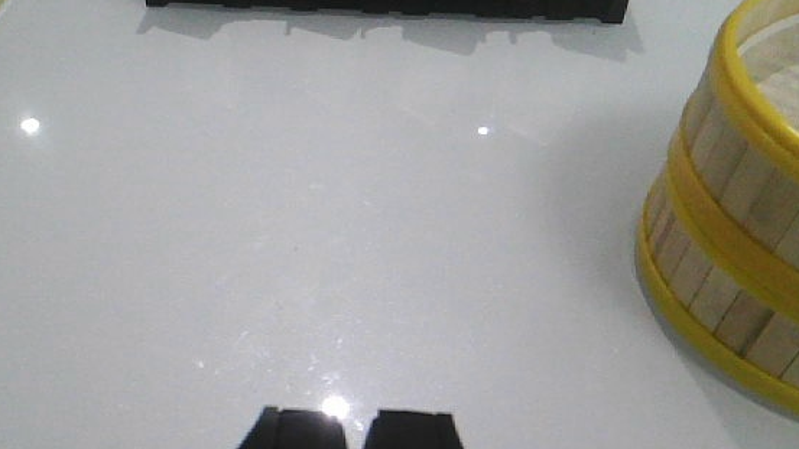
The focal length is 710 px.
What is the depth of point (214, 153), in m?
0.480
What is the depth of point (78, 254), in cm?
41.9
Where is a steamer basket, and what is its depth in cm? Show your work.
Location: (727, 237)
Endpoints: (726, 19), (726, 371)
Size in pixels = 371 - 19 = 352 px
Physical size ~ 17.4 cm
Distance from the camera = focal length * physical size / size in pixels = 710 * 17.4 / 352 = 35.1 cm
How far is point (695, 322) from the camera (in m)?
0.368
